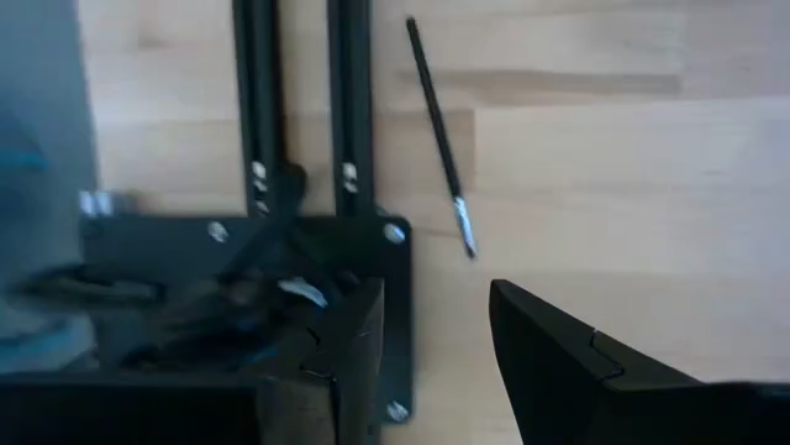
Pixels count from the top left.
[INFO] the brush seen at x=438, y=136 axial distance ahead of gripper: 5.4 in
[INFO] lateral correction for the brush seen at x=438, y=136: Right 0.5 in
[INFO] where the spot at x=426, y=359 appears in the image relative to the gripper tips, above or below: Below
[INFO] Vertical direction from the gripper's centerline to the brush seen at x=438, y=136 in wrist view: Up
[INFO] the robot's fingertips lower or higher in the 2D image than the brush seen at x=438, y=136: Lower
